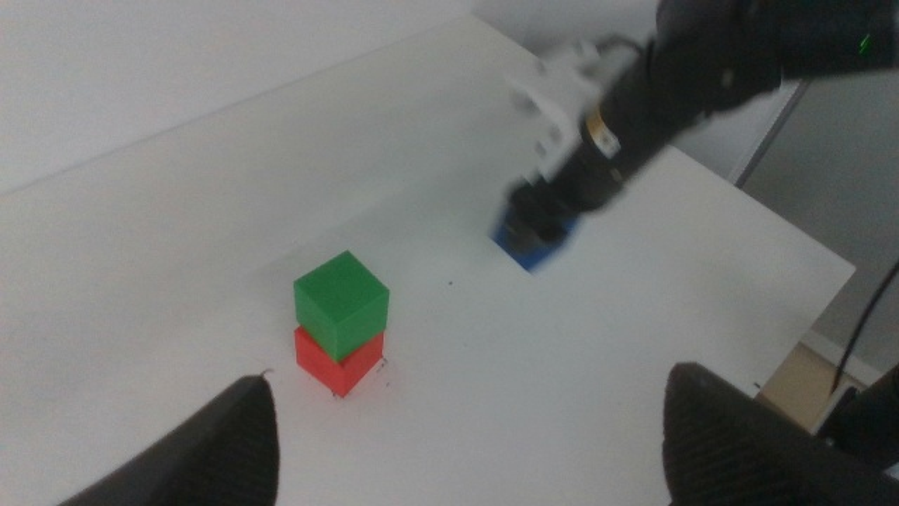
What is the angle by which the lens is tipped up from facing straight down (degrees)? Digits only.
41
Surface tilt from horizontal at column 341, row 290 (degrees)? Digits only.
2
